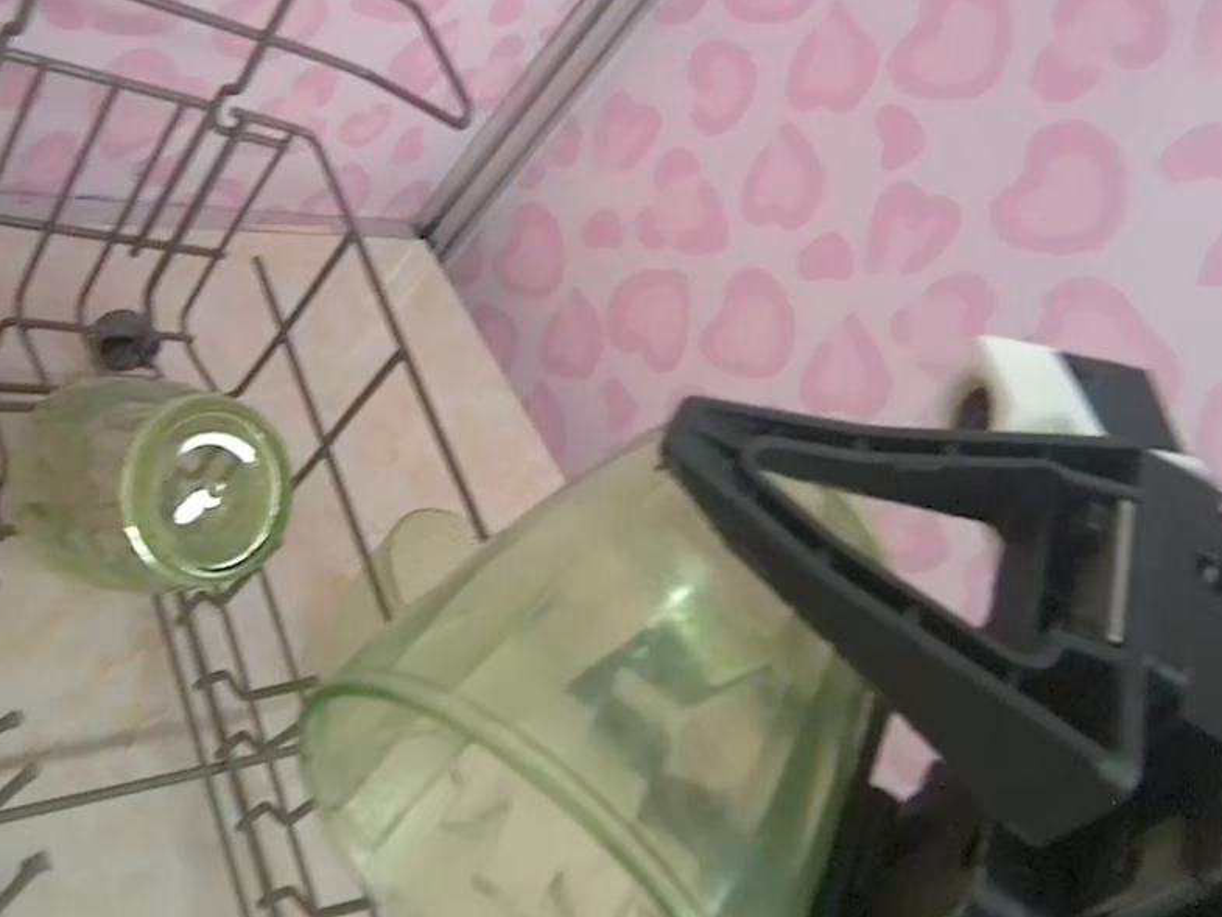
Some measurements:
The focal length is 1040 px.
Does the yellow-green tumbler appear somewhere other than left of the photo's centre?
no
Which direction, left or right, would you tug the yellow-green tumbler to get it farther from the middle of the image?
left
